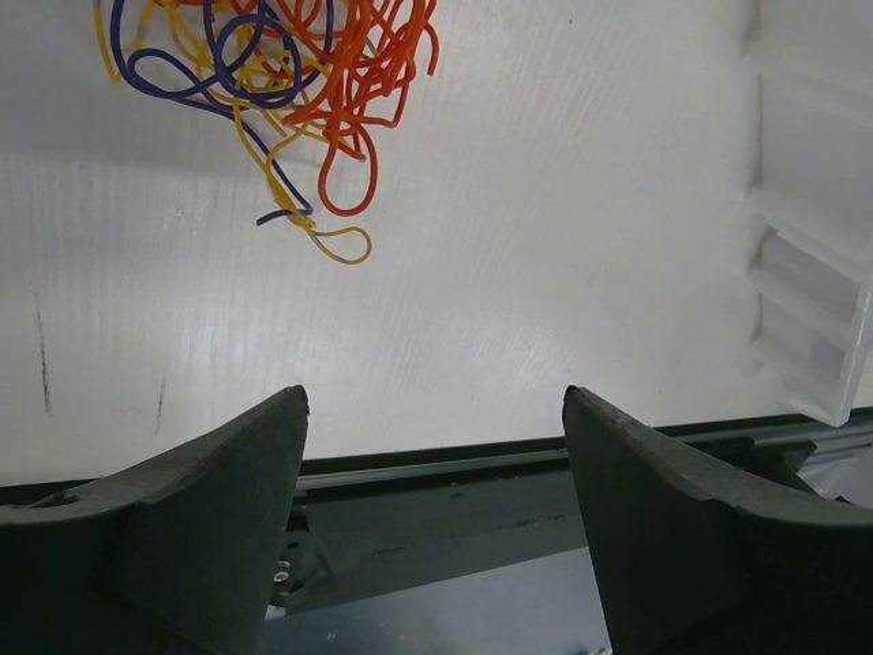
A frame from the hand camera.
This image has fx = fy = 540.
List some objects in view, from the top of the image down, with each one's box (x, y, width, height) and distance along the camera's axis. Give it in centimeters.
- yellow cord: [93, 0, 279, 265]; 16.0 cm
- orange cord: [243, 0, 196, 217]; 14.2 cm
- purple cord: [110, 0, 224, 216]; 16.1 cm

